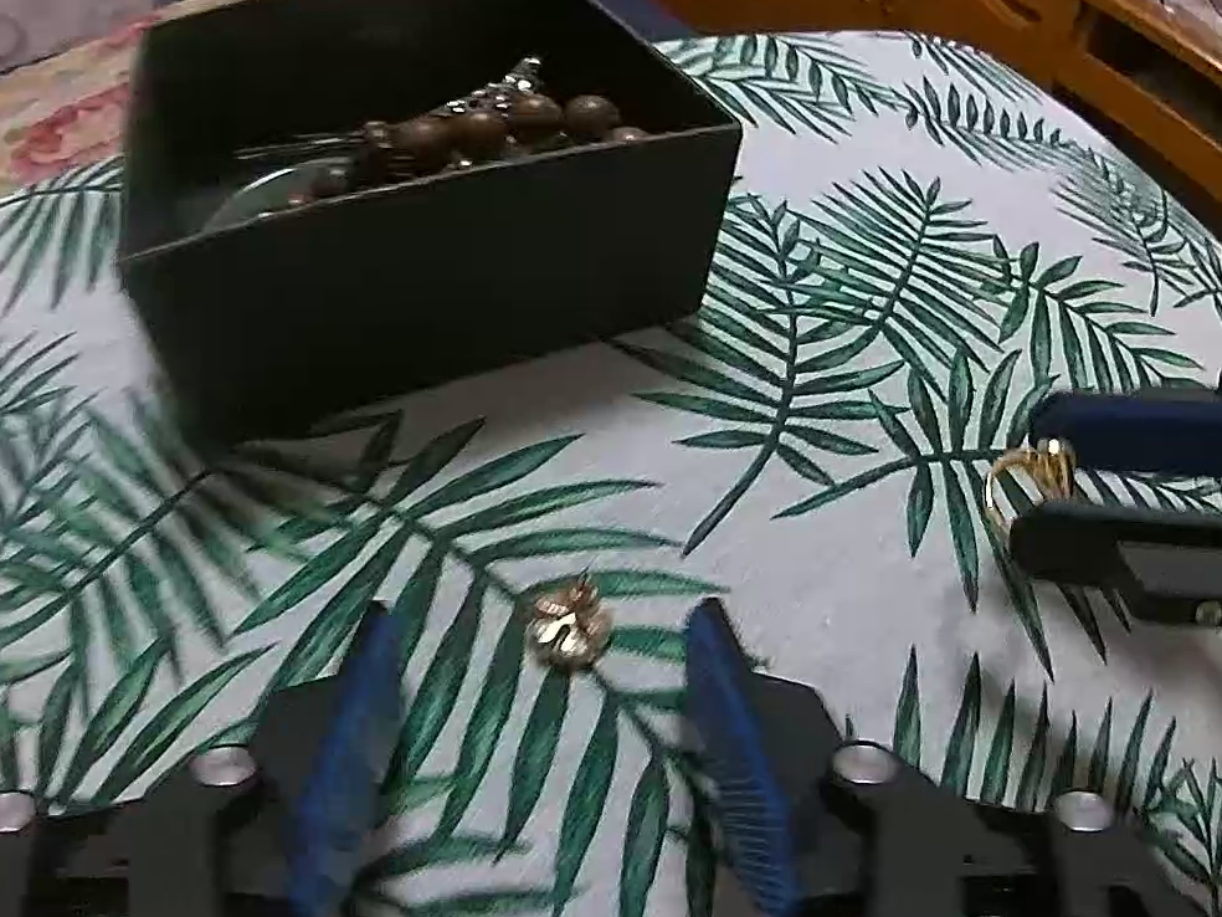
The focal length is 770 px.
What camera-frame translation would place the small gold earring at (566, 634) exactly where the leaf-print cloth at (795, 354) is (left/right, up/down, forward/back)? right 5.9 cm, up 5.6 cm, forward 5.0 cm
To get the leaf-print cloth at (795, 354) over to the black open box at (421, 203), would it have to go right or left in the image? left
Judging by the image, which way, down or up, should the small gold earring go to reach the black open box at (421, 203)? up
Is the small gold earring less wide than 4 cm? yes
